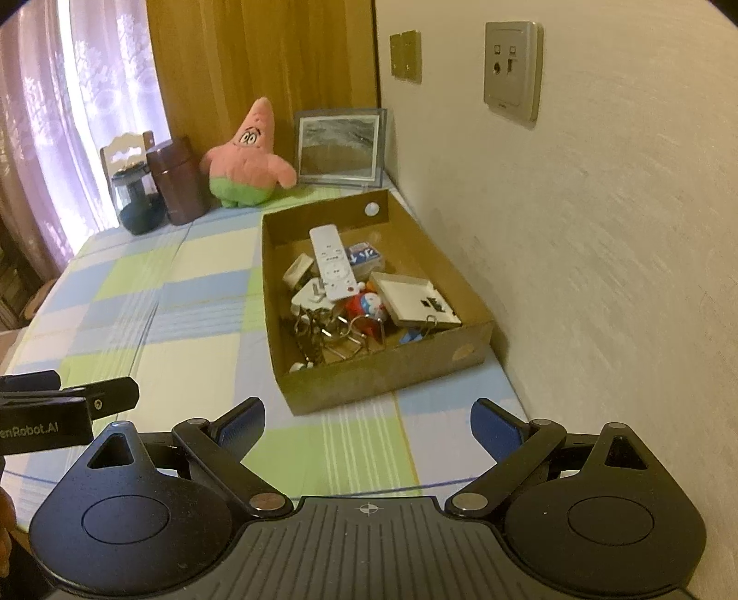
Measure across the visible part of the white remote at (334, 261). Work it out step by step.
Real size ≈ 4.0 cm
Edges: (318, 267), (348, 257)
Apparent size = √((348 - 318)² + (267 - 257)²) = 32 px
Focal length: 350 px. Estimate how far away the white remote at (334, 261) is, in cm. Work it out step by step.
Depth = focal length · real size / apparent size = 350 · 4.0 / 32 = 43.8 cm
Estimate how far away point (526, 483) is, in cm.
6.3
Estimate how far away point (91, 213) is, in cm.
137.7
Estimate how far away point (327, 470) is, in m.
0.289
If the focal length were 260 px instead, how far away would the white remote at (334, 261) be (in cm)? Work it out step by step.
Depth = focal length · real size / apparent size = 260 · 4.0 / 32 = 32.5 cm
